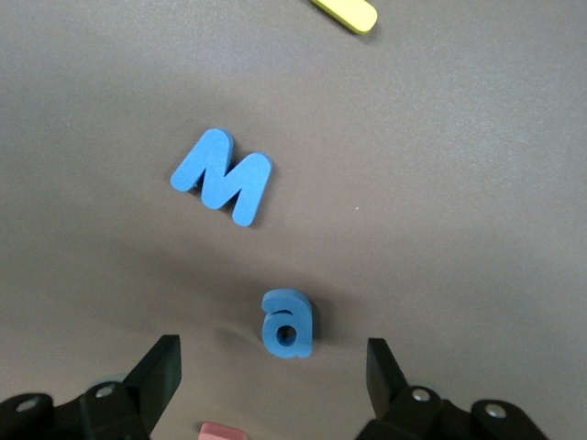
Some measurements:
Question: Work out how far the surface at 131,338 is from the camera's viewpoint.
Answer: 17.8 cm

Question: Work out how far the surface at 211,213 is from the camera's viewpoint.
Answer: 16.0 cm

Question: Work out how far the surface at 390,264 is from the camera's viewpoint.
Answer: 16.3 cm

